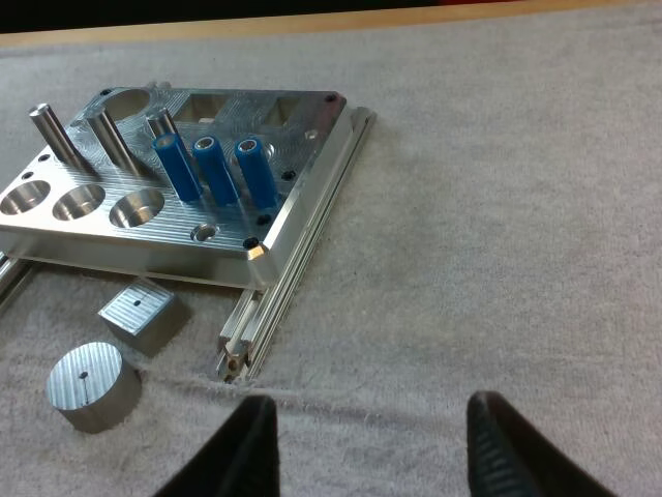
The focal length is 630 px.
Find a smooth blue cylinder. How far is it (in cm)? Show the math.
Pixel: (249, 150)
Edges: (245, 140), (269, 207)
Span in the image = √((269 − 245)² + (207 − 140)²) = 71 px
Physical span ≈ 4.9 cm
Depth = focal length × physical span ÷ span in the image = 630 × 4.9 ÷ 71 = 43.5 cm
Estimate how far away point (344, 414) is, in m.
0.372
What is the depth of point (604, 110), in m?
0.521
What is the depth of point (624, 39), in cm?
58.8
